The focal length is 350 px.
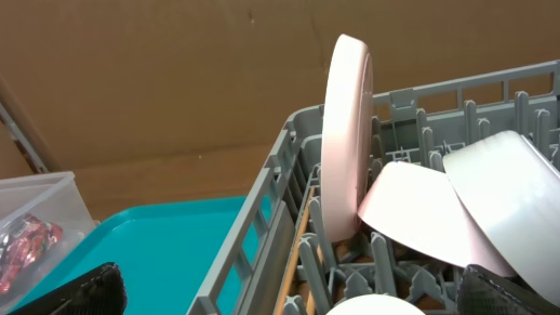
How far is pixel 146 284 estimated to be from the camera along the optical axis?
406 mm

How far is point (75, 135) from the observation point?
855 millimetres

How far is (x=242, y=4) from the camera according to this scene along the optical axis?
0.573 metres

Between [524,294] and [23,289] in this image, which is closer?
[524,294]

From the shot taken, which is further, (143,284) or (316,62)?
(316,62)

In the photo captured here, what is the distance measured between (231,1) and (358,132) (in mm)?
432

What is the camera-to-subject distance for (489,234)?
195mm

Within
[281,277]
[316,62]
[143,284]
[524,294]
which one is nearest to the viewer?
[524,294]

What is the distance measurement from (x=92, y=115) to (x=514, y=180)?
830 millimetres

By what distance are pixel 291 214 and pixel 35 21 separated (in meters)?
0.696

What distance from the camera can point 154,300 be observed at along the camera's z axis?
37.8 cm

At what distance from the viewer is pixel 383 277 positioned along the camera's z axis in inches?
9.73

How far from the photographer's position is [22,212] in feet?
1.411

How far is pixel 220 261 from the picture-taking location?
0.247m

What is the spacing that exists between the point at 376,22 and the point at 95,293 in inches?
21.16

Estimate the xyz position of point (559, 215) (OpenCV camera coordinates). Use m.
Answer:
(0.150, 0.031, 0.182)

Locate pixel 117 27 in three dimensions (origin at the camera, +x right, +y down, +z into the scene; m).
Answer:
(-0.308, -0.246, 0.668)

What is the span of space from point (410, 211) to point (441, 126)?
259mm

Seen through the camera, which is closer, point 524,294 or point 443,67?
point 524,294

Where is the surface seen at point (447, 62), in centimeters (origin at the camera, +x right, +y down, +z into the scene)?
(25.5, -14.5, 52.4)

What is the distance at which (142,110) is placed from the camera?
750 millimetres

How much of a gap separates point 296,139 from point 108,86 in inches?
19.35

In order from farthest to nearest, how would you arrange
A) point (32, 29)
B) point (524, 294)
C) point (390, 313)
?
point (32, 29) → point (390, 313) → point (524, 294)
